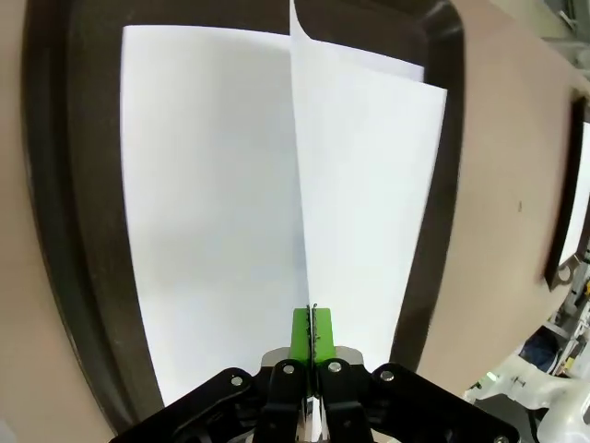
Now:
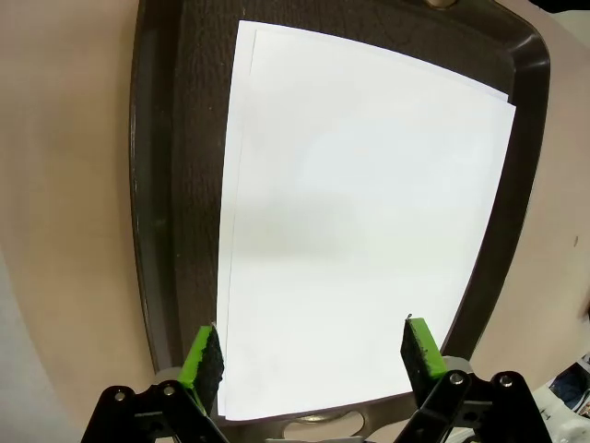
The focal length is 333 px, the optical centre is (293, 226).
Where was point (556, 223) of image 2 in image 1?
[495, 192]
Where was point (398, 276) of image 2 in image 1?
[334, 272]
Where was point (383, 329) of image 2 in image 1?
hidden
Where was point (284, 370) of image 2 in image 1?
hidden
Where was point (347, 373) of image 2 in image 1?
hidden
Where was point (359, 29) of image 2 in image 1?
[251, 17]
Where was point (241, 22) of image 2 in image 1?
[125, 28]
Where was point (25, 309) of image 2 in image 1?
out of view
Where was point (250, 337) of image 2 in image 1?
[187, 362]
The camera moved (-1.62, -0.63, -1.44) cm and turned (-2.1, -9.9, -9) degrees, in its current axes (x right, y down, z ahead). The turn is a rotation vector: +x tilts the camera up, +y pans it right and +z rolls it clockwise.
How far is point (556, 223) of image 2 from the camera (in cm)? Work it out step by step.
Same point in image 1: (495, 192)
Lens distortion: too large to triangulate
Depth ≈ 30.4 cm
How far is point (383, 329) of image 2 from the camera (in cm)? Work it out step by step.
Same point in image 1: hidden, so can't triangulate
Depth ≈ 26.7 cm
